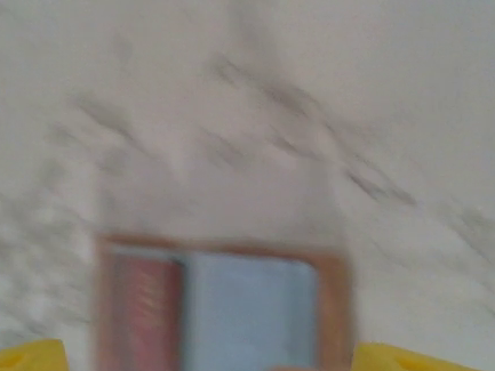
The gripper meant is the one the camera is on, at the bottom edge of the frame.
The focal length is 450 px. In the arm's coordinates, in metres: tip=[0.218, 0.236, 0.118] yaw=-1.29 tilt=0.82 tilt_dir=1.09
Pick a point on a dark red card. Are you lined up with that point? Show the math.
Dark red card: at (140, 330)
Going straight down, the gripper lands at: (379, 302)
Error right in the image ~ -0.126 m
Error up in the image ~ -0.025 m
Image right, in the arm's axes = (cos(yaw), sin(yaw)) = (cos(-1.29), sin(-1.29)) = (0.277, -0.961)
Image up, in the arm's axes = (-sin(yaw), cos(yaw)) = (0.961, 0.277)
Move = error right * image right + error up * image up = -0.126 * (0.277, -0.961) + (-0.025) * (0.961, 0.277) = (-0.059, 0.114) m
Goal = tip + move = (0.218, 0.236) + (-0.059, 0.114) = (0.159, 0.350) m
Length of the move = sqrt((-0.059)**2 + 0.114**2) = 0.128 m
Lined up (within 0.02 m)? 0.128 >= 0.02, so no
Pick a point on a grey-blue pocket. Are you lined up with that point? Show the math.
Grey-blue pocket: at (253, 337)
Going straight down, the gripper lands at: (379, 302)
Error right in the image ~ -0.052 m
Error up in the image ~ -0.018 m
Image right, in the arm's axes = (cos(yaw), sin(yaw)) = (cos(-1.29), sin(-1.29)) = (0.277, -0.961)
Image up, in the arm's axes = (-sin(yaw), cos(yaw)) = (0.961, 0.277)
Move = error right * image right + error up * image up = -0.052 * (0.277, -0.961) + (-0.018) * (0.961, 0.277) = (-0.032, 0.045) m
Goal = tip + move = (0.218, 0.236) + (-0.032, 0.045) = (0.186, 0.281) m
Length of the move = sqrt((-0.032)**2 + 0.045**2) = 0.055 m
Lined up (within 0.02 m)? 0.055 >= 0.02, so no
